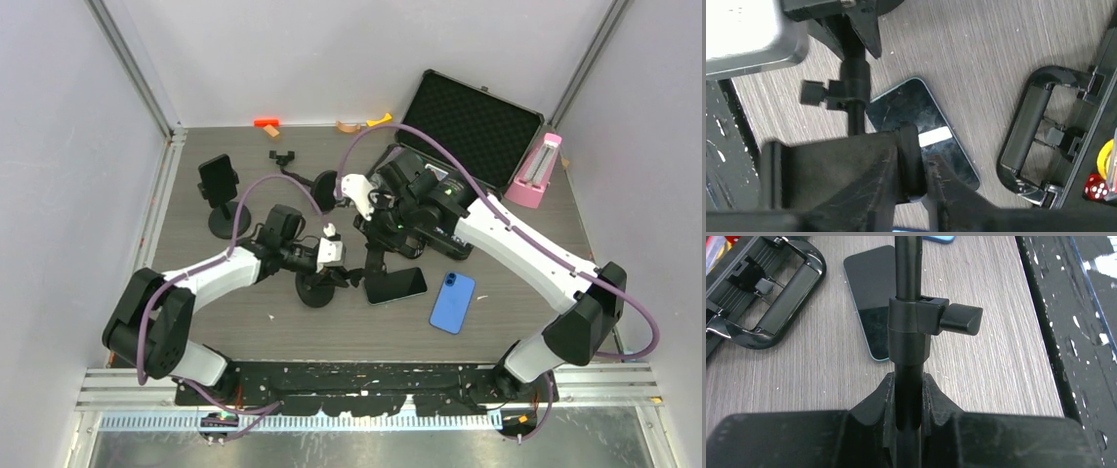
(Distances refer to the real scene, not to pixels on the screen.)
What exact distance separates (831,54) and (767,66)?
0.24 metres

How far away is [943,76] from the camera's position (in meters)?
0.34

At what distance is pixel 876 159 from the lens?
13.6 cm

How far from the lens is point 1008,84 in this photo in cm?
34.5

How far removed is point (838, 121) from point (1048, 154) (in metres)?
0.23

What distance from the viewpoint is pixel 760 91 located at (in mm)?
350

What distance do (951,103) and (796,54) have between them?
258 millimetres

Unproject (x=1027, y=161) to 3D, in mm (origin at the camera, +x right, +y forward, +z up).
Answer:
(130, 359, -51)

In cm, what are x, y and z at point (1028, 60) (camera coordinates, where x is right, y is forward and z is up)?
(12.4, 33.9, 5.9)

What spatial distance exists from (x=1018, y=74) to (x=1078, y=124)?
79mm

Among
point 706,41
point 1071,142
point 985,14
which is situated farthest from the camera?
point 985,14

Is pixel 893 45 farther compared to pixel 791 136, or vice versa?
pixel 791 136

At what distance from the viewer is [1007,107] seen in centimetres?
35.0

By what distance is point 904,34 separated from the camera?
336 millimetres

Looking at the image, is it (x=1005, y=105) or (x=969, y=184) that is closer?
(x=969, y=184)

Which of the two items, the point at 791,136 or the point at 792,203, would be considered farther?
the point at 791,136

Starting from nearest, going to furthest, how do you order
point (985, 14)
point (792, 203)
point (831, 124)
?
point (792, 203)
point (985, 14)
point (831, 124)

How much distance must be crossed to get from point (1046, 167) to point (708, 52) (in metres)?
0.35

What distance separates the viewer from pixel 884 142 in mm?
147

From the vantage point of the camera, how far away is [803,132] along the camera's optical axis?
359mm

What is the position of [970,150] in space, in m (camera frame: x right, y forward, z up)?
(0.066, 0.360, -0.038)

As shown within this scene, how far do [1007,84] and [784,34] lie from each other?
0.29m

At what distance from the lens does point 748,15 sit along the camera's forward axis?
8.6cm
